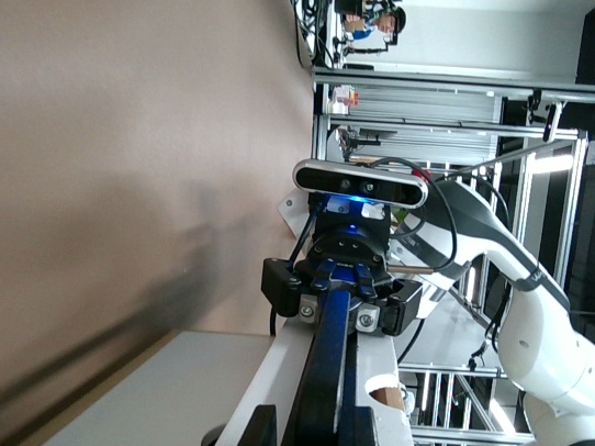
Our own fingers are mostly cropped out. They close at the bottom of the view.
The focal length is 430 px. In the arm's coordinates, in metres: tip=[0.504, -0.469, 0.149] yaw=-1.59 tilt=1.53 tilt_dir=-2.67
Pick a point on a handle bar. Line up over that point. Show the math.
Handle bar: pixel (327, 352)
Where the gripper would land: (312, 429)
Gap right in the image ≈ 0.028 m
Gap up in the image ≈ 0.010 m
Image right, in the arm's axes = (cos(yaw), sin(yaw)) = (cos(-1.59), sin(-1.59)) = (-0.019, -1.000)
Image up, in the arm's axes = (-sin(yaw), cos(yaw)) = (1.000, -0.019)
Move = gap right × image right + gap up × image up = 0.028 × (-0.019, -1.000) + 0.010 × (1.000, -0.019) = (0.009, -0.028) m
New position = tip + move = (0.504, -0.469) + (0.009, -0.028) = (0.513, -0.497) m
Length of the move = √(0.009² + (-0.028)²) = 0.029 m
Lined up before the move (within 0.02 m)? 0.029 ≥ 0.02, so no
